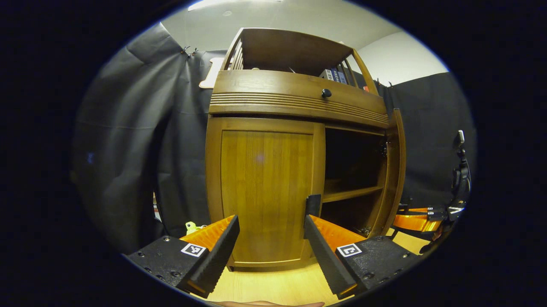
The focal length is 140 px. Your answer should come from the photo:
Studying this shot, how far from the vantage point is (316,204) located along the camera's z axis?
0.885 ft

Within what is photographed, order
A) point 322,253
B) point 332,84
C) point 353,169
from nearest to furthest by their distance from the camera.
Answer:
point 322,253
point 332,84
point 353,169

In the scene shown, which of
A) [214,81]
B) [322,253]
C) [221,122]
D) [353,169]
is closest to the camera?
[322,253]

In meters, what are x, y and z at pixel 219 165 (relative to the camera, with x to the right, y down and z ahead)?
(-0.112, 0.024, 0.268)

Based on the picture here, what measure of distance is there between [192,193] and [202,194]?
0.061 m

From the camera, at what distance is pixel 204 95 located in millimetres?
606

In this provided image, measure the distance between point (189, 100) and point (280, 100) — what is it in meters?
0.602

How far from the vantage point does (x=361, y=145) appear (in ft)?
1.557

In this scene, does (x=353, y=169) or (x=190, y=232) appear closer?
(x=190, y=232)

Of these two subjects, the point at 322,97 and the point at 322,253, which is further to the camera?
the point at 322,97

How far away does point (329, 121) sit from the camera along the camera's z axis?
0.313m

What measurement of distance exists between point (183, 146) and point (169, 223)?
1.606ft

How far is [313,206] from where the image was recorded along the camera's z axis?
0.269m

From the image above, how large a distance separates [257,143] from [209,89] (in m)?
0.590

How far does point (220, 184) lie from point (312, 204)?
0.658ft

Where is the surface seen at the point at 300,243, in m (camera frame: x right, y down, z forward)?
(0.077, 0.277, 0.299)

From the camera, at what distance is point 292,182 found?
0.967 feet

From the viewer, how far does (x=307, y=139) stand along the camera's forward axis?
0.300 metres

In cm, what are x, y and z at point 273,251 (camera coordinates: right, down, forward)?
(0.1, 30.1, 29.0)

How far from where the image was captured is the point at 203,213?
2.054 feet

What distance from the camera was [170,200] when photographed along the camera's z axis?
1.700 feet

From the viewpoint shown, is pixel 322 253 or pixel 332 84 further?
pixel 332 84

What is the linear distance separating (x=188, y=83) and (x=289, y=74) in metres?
0.663
